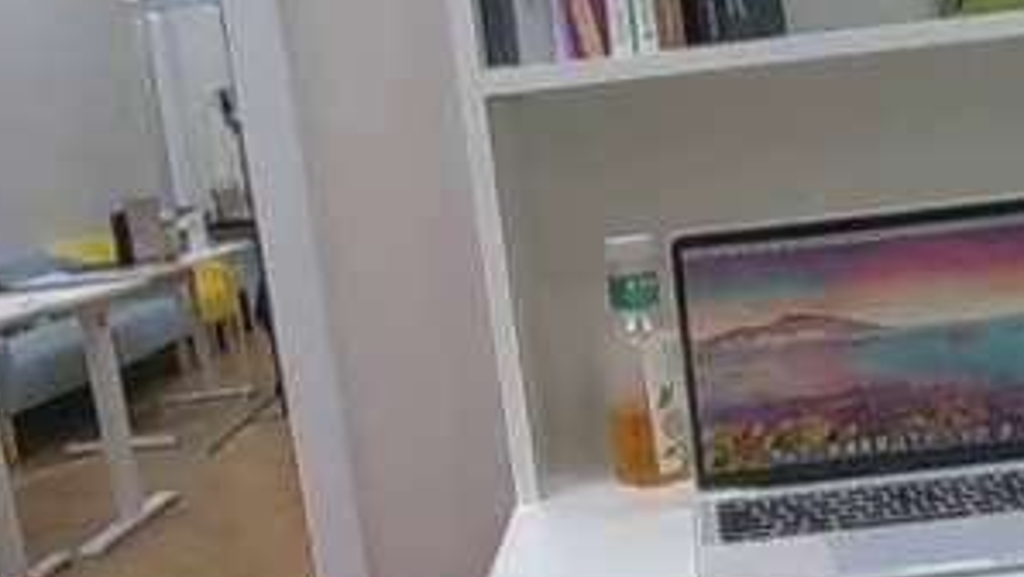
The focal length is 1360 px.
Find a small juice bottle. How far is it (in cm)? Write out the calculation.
Pixel: (647, 424)
Opposite edges: (635, 238), (651, 485)
Size in pixels = √((651 - 635)² + (485 - 238)²) = 248 px
Actual size ≈ 20.2 cm
Distance = focal length × actual size / size in pixels = 1360 × 20.2 / 248 = 110.8 cm
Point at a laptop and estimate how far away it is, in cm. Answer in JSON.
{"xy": [884, 369], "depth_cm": 100.3}
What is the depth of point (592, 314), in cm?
128.9
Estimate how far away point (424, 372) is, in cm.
134.2
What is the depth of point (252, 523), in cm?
406.8
